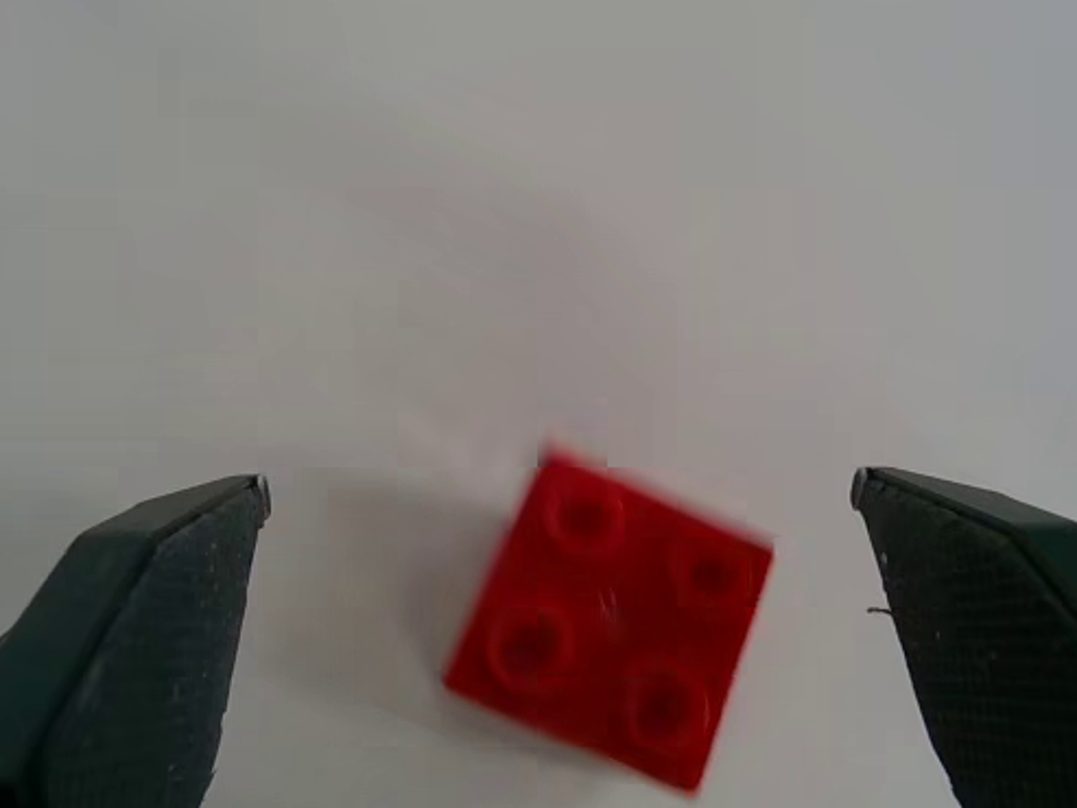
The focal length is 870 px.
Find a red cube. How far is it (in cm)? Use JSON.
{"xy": [604, 638], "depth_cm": 10.3}
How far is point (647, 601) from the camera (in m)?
0.105
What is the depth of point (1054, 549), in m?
0.072
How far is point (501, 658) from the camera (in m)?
0.102
